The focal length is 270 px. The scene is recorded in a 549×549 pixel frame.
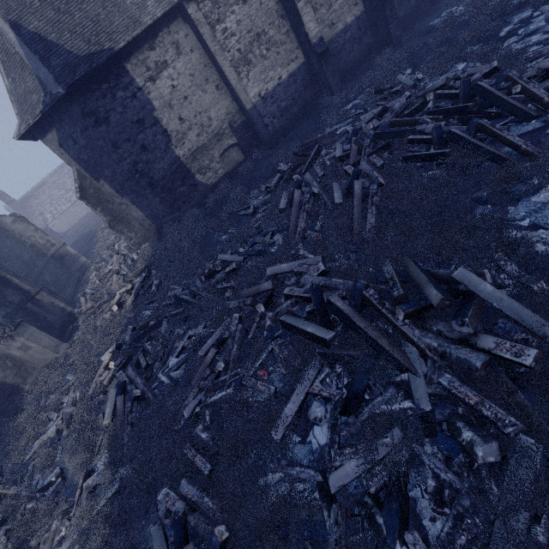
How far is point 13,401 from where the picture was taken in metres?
10.8

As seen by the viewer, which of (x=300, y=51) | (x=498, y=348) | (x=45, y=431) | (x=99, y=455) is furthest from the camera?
(x=300, y=51)

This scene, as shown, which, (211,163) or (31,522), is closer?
(31,522)

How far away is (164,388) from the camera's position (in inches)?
271

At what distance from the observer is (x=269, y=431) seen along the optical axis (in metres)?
4.53

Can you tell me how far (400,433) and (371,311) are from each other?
77.4 inches

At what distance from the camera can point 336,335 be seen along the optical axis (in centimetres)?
491

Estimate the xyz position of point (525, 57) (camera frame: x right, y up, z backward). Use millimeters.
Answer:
(6820, 5887, -7461)

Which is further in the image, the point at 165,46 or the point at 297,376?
the point at 165,46

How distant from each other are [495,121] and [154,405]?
10.4 meters

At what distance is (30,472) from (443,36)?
21.5 meters

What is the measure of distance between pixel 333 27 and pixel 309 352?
1700 centimetres

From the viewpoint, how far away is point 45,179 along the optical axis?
5606 cm

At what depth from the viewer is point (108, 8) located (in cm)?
1121

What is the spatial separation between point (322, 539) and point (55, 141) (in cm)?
1736

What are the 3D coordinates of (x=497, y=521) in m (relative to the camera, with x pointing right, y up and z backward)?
(2.13, -2.37, -2.62)

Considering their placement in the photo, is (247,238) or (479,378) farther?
(247,238)

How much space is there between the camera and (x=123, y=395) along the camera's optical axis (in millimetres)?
6938

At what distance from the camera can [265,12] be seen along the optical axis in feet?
41.4

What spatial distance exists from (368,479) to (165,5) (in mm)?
16600

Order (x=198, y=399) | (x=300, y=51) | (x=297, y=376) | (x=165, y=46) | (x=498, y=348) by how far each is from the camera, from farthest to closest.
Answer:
(x=300, y=51), (x=165, y=46), (x=198, y=399), (x=297, y=376), (x=498, y=348)

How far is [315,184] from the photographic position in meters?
8.80

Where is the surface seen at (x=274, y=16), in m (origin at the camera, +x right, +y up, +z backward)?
(0.02, 12.08, -12.86)
